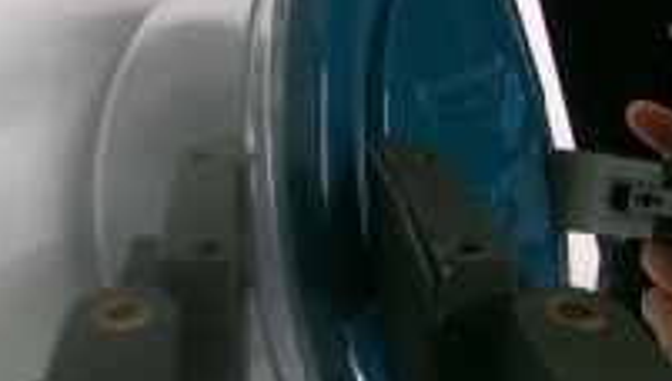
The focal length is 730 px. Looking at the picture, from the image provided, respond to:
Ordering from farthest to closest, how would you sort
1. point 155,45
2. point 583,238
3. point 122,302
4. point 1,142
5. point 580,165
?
point 583,238
point 580,165
point 155,45
point 1,142
point 122,302

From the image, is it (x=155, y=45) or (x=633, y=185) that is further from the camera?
(x=633, y=185)

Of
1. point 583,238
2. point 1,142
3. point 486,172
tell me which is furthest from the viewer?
point 583,238

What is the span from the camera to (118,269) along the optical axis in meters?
0.147

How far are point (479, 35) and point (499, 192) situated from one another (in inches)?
1.65

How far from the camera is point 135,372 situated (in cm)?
6.0

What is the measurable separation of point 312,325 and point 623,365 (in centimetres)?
3.8

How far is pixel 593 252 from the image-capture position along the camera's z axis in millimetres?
558

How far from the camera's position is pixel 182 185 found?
9.1 centimetres

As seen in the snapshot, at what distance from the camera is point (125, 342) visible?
0.208 feet

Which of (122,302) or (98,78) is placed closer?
(122,302)

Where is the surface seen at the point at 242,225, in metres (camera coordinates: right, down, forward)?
(-0.012, 0.004, 0.088)

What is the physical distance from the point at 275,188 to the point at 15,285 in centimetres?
6.9

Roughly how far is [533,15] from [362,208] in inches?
18.26

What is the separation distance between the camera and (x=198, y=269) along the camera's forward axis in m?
0.075

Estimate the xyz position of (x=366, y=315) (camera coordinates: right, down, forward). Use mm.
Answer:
(4, 17, 99)

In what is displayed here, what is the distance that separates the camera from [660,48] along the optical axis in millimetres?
1102

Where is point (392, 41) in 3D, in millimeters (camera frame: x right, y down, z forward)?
(10, -28, 137)

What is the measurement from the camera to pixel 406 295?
0.086 meters

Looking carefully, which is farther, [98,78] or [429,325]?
[98,78]

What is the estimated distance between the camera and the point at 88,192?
0.151 metres

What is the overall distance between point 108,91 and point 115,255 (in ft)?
0.125
